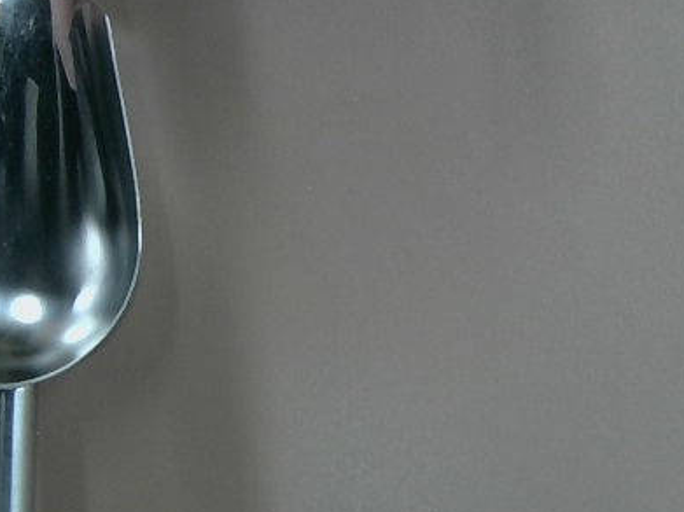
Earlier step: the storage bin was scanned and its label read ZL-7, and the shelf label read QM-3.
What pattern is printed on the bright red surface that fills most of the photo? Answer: The surface is plain greyish-brown, not bright red, and has no printed pattern.
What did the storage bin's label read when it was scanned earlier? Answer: The storage bin's label read ZL-7.
Report the point-to-point distance between the metal scoop @ (4, 217) and point (361, 498). Measure in meters. Round it. Answer: 0.18 m
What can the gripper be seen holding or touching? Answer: Nothing visible; no gripper in view
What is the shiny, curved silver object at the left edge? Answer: A metal scoop
